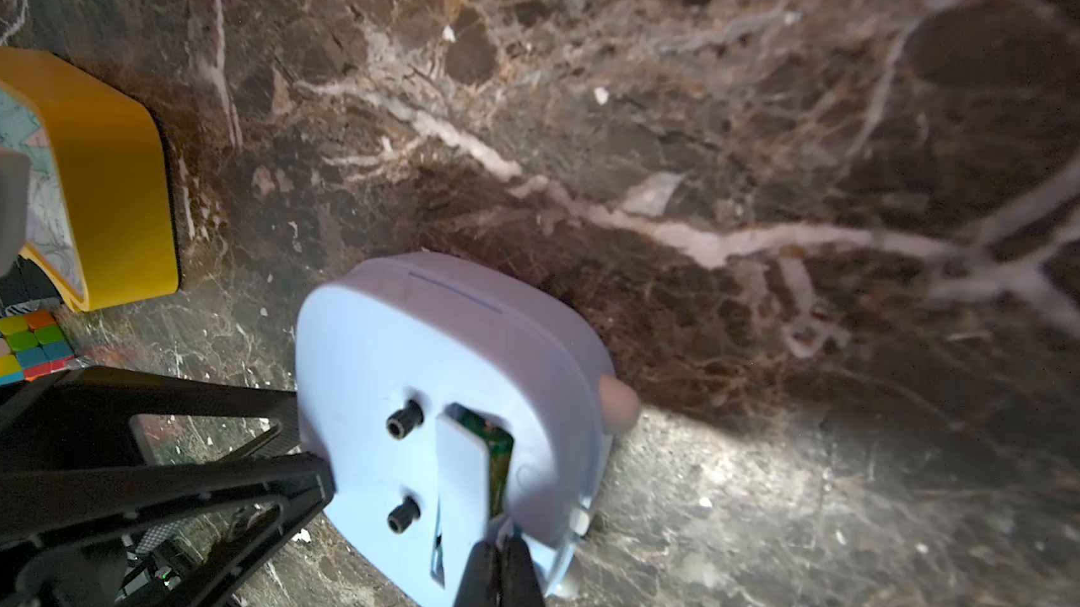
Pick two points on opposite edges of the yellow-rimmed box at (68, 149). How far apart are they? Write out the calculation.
True size: about 14.2 cm
Edges: (33, 50), (122, 303)
Size in the image = sqrt((122 - 33)^2 + (303 - 50)^2) = 268 px
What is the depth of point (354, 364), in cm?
11.2
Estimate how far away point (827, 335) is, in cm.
8.8
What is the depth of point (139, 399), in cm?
14.8
